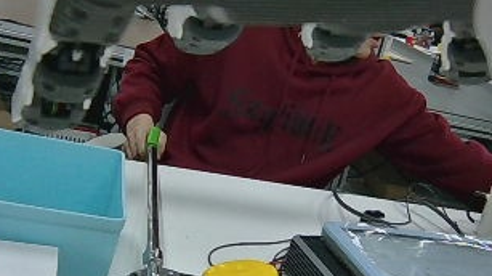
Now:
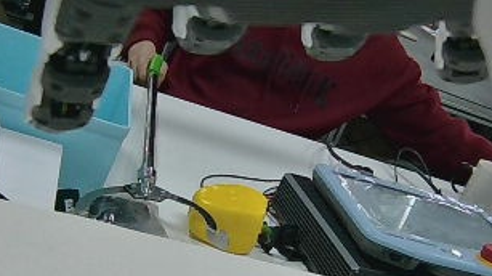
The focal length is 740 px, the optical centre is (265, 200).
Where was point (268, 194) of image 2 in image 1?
[279, 260]
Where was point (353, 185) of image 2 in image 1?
[364, 239]
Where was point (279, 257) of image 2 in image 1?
out of view
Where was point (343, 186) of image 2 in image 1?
[355, 243]
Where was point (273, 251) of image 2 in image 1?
out of view
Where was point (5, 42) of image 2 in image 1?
out of view
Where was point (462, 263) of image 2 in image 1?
out of view
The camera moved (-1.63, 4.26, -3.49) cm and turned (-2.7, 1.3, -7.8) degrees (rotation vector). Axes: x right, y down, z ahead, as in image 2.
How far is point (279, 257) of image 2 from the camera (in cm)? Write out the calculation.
In image 1: out of view, so can't triangulate
Depth ≈ 92.3 cm
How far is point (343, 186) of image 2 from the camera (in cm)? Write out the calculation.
In image 1: (355, 243)
Lens distortion: small
With the camera's turn undone = (355, 243) rotated by (2.7, -1.3, 7.8) degrees = (334, 219)
Disparity in y = 219 − 186 = 33 px
Pixels from centre = 219 − 200 = 19 px
Depth = (focal length × move down − pixels from centre × move ahead) ÷ disparity = (740 × 4.26 − 19 × (-3.49)) ÷ 33 = (3152.4 − (-66.31)) ÷ 33 = 3218.71 ÷ 33 = 97.5 cm
